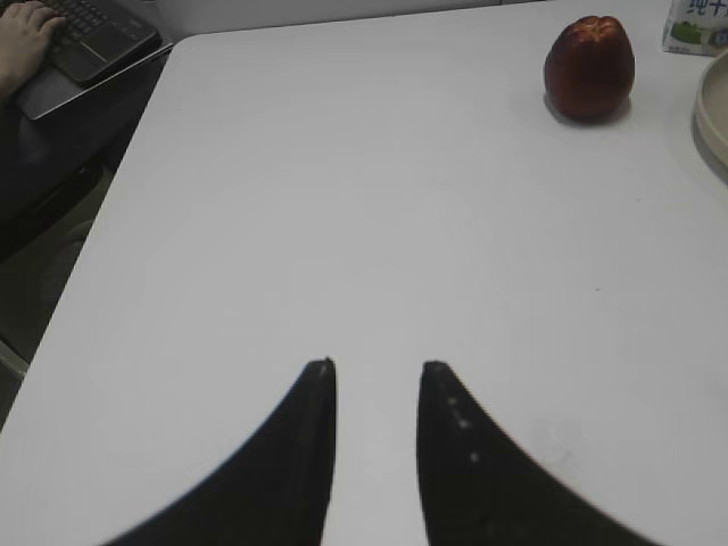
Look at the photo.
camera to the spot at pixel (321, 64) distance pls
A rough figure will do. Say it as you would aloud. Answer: fifty-seven centimetres
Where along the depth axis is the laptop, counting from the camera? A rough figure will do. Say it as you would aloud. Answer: seventy centimetres
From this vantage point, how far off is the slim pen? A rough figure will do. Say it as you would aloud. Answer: can't see any slim pen
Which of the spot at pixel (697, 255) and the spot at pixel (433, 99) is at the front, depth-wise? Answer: the spot at pixel (697, 255)
